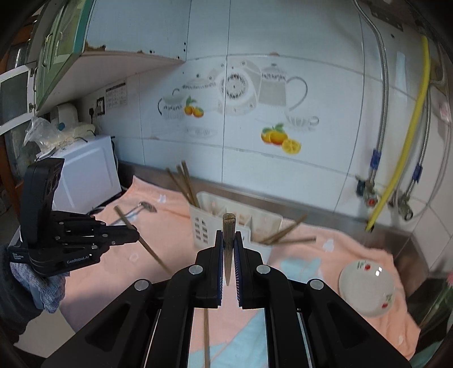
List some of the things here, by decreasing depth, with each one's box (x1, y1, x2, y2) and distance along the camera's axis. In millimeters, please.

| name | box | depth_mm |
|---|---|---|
| metal ladle | [108, 201, 157, 226] | 531 |
| white microwave | [52, 136, 121, 214] | 479 |
| white plastic basket | [189, 192, 283, 249] | 371 |
| metal valve | [356, 178, 378, 208] | 308 |

